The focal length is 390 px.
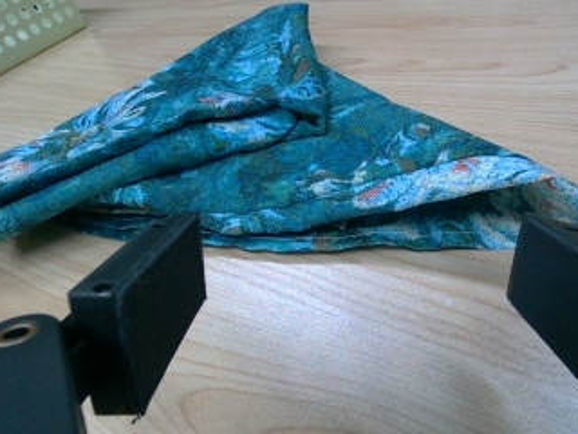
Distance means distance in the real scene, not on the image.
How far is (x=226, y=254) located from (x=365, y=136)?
7.5cm

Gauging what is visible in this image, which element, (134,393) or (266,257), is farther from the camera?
(266,257)

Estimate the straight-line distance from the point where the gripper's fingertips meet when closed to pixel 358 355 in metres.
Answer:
0.038

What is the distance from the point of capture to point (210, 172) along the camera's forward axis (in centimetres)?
17.2

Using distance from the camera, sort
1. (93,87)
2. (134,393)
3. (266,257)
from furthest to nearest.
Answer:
(93,87) → (266,257) → (134,393)

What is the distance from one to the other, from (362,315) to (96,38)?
0.443 m

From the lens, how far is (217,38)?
27.2 cm

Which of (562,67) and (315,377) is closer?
(315,377)

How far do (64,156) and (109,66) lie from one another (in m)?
0.201

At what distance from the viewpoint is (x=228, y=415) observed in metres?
0.121

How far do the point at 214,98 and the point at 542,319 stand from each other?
0.166 metres

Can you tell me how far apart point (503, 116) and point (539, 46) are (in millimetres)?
76

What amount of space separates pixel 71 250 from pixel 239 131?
99mm

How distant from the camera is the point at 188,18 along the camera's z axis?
0.411m

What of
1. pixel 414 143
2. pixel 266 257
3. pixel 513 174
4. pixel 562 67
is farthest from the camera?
pixel 562 67

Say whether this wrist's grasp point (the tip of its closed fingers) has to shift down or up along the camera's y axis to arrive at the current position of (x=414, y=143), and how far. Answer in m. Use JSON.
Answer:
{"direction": "up", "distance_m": 0.035}

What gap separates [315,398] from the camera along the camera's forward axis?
11.7cm

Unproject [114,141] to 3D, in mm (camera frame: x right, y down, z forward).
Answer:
(-82, -35, 191)

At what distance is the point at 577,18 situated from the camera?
0.231 meters

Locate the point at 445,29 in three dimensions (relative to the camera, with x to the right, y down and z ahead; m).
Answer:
(0.108, -0.129, 0.262)

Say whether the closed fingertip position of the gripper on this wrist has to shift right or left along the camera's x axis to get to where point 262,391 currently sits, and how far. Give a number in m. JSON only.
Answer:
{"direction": "left", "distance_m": 0.025}

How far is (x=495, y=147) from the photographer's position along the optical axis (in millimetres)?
124

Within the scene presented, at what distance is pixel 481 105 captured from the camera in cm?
19.4

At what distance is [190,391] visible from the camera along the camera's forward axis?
0.424ft

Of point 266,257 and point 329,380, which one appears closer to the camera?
point 329,380

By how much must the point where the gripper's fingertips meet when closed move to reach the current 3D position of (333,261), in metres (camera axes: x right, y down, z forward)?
(0.000, 0.009, 0.039)

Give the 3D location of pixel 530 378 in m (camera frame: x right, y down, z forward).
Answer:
(0.068, 0.046, 0.105)
